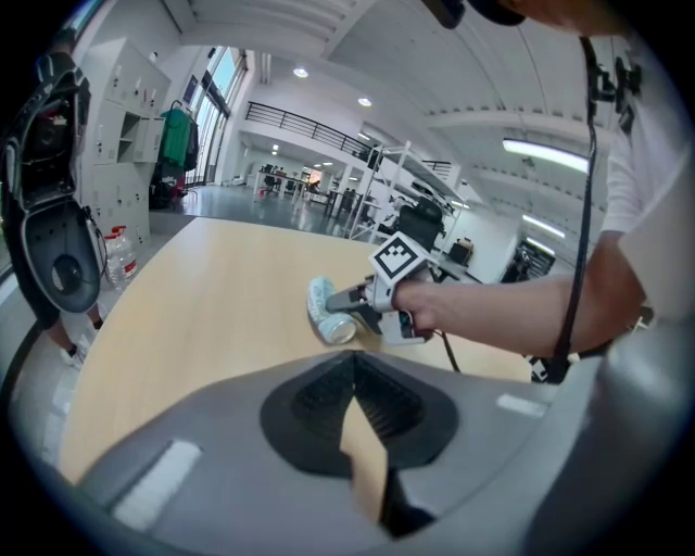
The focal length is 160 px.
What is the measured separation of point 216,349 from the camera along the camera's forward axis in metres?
0.183

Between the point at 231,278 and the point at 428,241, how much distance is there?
1.464 metres

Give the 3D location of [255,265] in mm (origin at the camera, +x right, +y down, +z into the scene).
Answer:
(-247, -22, 400)

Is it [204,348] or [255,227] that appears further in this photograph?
[255,227]

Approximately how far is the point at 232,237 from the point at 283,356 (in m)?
0.468

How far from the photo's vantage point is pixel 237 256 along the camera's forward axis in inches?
15.76

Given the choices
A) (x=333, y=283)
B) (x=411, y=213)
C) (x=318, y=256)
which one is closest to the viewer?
(x=333, y=283)

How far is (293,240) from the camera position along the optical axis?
2.113 ft

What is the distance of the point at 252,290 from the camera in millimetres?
319

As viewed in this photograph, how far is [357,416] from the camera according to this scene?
7.10 inches

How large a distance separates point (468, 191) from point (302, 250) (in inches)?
227.87

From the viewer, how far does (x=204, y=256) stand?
13.38 inches

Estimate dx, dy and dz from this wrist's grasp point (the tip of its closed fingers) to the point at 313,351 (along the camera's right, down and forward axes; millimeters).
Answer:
(-66, 75, 140)

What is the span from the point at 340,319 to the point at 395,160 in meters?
2.665

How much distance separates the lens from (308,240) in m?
0.706

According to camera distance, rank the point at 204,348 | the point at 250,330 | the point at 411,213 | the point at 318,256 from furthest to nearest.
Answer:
1. the point at 411,213
2. the point at 318,256
3. the point at 250,330
4. the point at 204,348

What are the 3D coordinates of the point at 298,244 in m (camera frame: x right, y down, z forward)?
(-0.199, -0.114, 0.625)

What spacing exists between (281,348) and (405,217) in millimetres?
1269

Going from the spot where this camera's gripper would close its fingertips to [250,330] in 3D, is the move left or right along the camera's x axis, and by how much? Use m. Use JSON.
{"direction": "left", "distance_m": 0.169}

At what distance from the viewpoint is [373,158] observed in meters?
2.147

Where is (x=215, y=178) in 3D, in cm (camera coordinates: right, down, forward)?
(-421.3, -302.4, 387.8)

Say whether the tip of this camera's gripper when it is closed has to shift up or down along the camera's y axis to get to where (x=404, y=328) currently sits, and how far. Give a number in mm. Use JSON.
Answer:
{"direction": "down", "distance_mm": 35}

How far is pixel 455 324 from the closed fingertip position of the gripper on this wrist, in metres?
0.177

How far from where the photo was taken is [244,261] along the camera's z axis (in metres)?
0.396

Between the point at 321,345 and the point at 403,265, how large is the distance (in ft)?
0.626

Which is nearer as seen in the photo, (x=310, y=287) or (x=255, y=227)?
(x=310, y=287)

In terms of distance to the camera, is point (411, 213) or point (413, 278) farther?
point (411, 213)
